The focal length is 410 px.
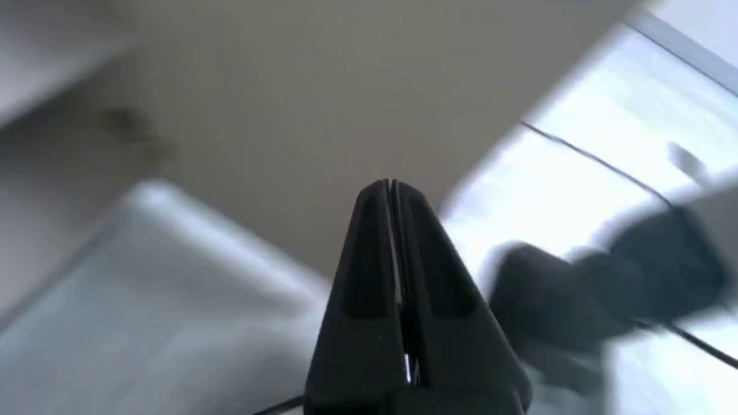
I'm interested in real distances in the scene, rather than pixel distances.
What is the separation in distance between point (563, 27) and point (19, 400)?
0.818m

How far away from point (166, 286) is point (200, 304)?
66 millimetres

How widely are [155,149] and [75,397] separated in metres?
0.391

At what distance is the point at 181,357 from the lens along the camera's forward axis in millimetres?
660

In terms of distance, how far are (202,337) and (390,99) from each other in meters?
0.524

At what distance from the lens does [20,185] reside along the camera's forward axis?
1.893 ft

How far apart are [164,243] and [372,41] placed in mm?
569

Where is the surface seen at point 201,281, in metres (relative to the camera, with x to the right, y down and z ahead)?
(-0.307, 0.136, 0.730)

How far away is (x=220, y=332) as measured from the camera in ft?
2.295

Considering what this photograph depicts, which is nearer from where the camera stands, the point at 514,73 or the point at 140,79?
the point at 514,73

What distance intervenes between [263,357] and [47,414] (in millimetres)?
314

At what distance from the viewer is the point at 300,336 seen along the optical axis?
748 mm

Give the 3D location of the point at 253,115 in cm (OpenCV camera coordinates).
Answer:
(-14.2, -11.3, 49.5)

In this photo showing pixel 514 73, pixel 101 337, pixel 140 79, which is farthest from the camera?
pixel 101 337

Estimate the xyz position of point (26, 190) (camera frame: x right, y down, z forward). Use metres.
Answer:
(-0.502, -0.025, 0.577)

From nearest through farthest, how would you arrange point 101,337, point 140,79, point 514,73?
point 514,73 → point 140,79 → point 101,337

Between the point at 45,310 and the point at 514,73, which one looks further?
the point at 45,310

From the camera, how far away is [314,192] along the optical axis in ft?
1.956

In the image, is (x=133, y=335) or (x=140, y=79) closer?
(x=140, y=79)

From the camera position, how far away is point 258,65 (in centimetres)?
43.3

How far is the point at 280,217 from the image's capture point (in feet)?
2.206

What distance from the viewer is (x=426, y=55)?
1.258 feet

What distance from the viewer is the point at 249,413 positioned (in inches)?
25.86
